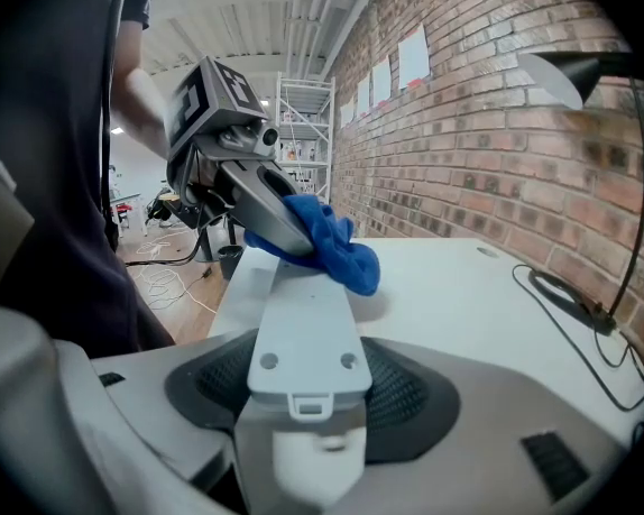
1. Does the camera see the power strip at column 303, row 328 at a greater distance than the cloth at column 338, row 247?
no
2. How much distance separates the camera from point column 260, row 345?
0.08 meters
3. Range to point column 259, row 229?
0.13 meters
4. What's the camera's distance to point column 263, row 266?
0.21 meters
